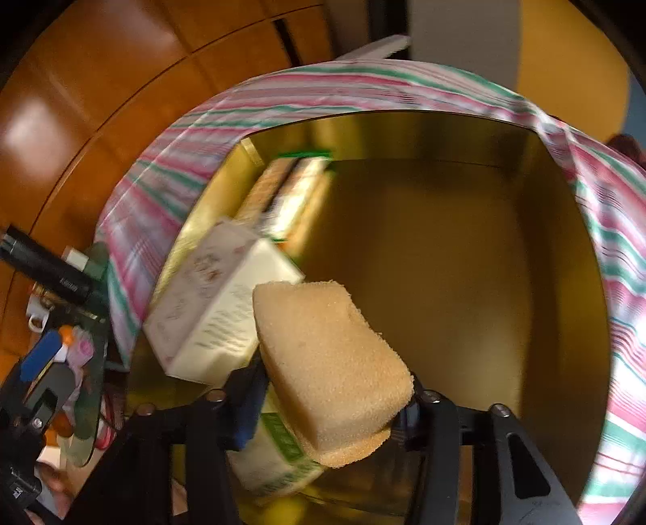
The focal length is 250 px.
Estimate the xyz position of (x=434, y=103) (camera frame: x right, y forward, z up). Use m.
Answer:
(0.141, 0.226, 0.224)

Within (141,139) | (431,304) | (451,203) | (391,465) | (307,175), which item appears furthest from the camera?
(141,139)

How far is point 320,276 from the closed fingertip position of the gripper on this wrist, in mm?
59

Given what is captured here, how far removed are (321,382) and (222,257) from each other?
94mm

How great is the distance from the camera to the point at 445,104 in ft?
0.73

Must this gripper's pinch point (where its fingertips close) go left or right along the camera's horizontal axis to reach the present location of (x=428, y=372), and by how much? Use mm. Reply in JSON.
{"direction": "right", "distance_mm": 60}

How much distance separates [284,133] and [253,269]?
5.75 inches

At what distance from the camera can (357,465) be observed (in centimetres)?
11.5

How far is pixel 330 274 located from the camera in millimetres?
170

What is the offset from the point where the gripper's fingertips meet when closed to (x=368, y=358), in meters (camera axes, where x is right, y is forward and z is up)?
(0.015, -0.048, 0.011)

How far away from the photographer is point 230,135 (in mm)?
321

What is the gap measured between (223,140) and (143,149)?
0.47 m

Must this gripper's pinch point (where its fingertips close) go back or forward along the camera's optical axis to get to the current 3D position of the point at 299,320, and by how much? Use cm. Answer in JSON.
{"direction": "back", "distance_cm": 3.7}

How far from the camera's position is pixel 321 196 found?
203mm

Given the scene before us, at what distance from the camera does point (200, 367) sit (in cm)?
12.4

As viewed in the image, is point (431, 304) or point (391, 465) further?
point (431, 304)

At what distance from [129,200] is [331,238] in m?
0.44

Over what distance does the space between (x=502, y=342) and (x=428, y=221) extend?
0.10 meters

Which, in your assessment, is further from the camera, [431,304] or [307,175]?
[307,175]

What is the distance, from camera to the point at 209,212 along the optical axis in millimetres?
183

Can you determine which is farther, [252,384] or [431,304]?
[431,304]

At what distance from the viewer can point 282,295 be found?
0.10 m

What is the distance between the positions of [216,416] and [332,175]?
20.5 centimetres

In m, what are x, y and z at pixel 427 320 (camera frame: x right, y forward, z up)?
(0.064, 0.139, -0.023)

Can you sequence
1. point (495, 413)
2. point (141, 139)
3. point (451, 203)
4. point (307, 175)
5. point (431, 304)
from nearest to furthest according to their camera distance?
point (495, 413), point (431, 304), point (451, 203), point (307, 175), point (141, 139)

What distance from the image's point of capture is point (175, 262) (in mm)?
156

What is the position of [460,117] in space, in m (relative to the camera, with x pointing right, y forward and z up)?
(0.108, 0.138, 0.127)
